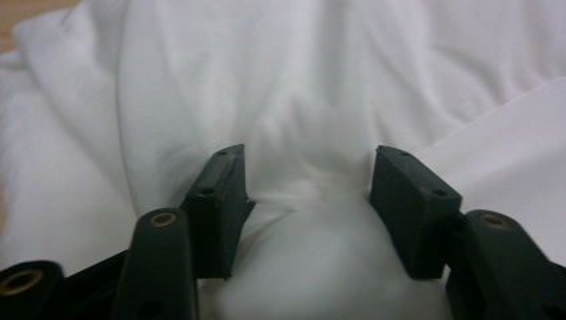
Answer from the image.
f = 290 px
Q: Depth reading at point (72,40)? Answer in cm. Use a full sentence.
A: The camera sees point (72,40) at a depth of 17.2 cm.
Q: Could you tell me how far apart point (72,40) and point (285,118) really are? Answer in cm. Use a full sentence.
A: The straight-line distance between point (72,40) and point (285,118) is 13.7 cm.
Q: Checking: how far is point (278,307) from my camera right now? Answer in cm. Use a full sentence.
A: In this image, the depth of point (278,307) is roughly 8.6 cm.
